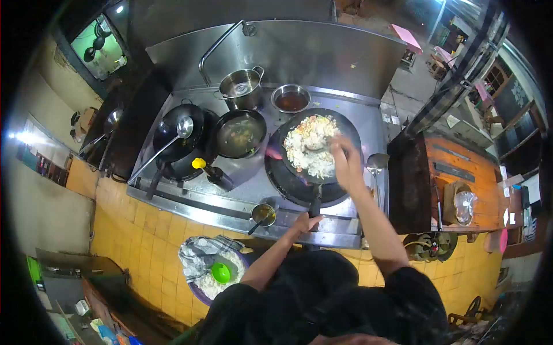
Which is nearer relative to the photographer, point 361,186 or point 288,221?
point 361,186

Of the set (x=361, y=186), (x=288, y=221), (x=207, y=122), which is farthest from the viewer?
(x=207, y=122)

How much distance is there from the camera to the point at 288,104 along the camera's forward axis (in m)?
0.93

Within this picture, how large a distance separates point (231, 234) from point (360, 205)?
4.004ft

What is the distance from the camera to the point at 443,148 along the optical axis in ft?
2.22

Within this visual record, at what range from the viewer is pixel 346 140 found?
391 millimetres

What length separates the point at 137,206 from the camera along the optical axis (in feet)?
5.24

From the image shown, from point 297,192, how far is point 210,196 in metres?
0.43

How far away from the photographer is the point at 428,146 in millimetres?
713

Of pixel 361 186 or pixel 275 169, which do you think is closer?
pixel 361 186

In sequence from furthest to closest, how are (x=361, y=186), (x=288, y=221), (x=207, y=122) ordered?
(x=207, y=122) → (x=288, y=221) → (x=361, y=186)

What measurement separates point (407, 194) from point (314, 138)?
0.68m

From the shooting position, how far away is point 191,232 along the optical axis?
1423 mm

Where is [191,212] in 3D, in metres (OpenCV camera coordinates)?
(-0.431, 0.183, 0.752)

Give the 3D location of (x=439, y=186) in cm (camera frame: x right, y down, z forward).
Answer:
(78.4, 6.2, 62.5)

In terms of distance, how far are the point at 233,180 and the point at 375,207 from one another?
65.7 centimetres

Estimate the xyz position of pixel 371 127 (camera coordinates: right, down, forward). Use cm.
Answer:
(49.3, -25.8, 88.1)

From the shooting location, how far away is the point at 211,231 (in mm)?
1405

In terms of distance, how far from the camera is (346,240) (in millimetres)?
680

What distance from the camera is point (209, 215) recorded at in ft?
2.44

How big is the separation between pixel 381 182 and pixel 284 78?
82.1 cm

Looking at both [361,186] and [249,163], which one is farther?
[249,163]

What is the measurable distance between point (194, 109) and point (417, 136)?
1270 mm
